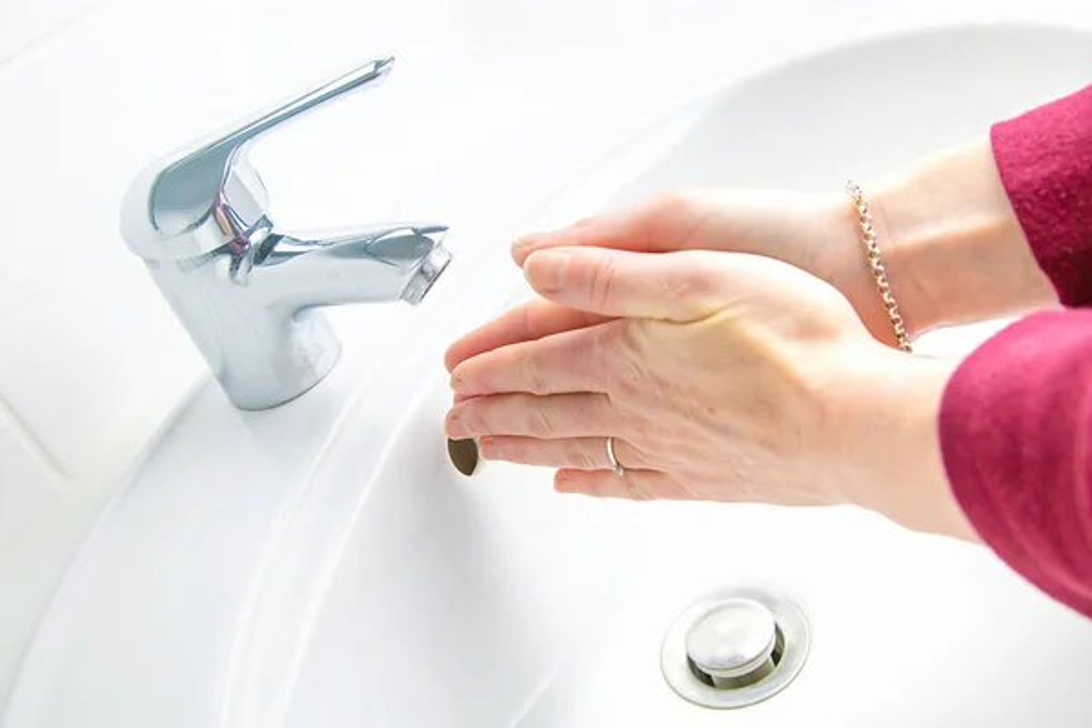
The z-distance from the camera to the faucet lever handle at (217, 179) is 75.6 centimeters.
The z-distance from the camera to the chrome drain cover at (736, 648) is 85.3 centimeters.
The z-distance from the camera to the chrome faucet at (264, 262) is 77.8 centimeters.
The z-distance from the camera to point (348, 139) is 100.8 centimeters.
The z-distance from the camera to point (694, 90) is 97.1 centimeters.
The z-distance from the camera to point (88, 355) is 84.6 centimeters.
